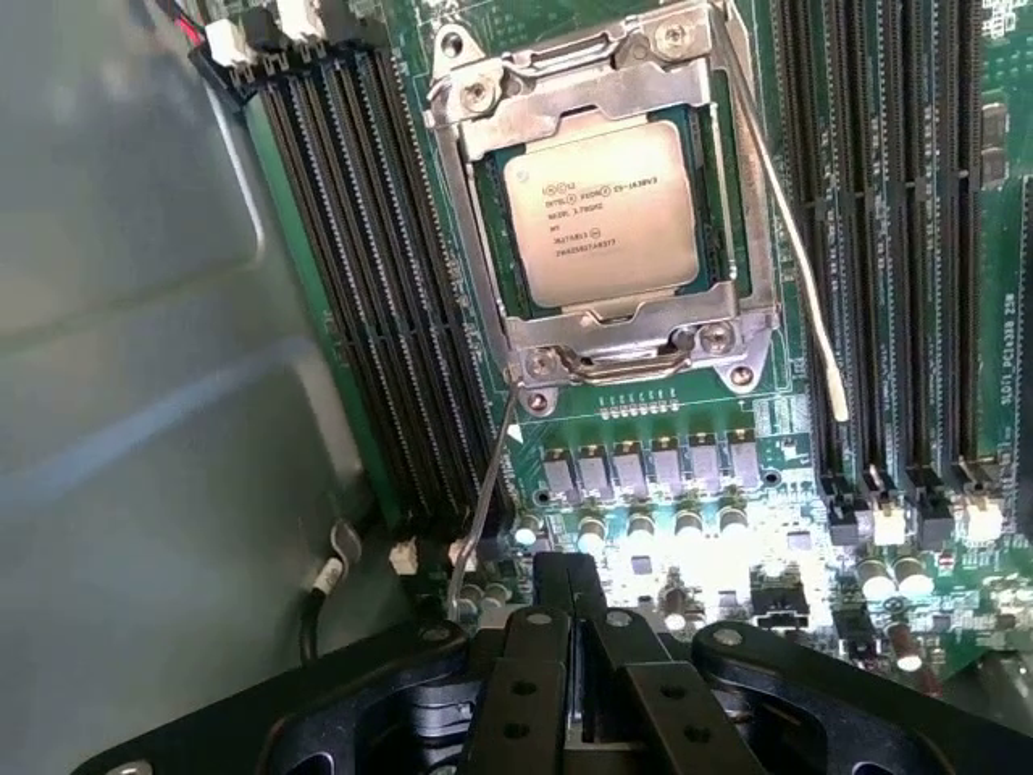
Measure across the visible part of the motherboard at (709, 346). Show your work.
Real size ≈ 18.6 cm
Edge pixels: (323, 346), (1022, 346)
Size in the image = 1022 - 323 = 699 px
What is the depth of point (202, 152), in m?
0.16
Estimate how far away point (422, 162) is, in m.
0.17
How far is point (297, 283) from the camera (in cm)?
19.1
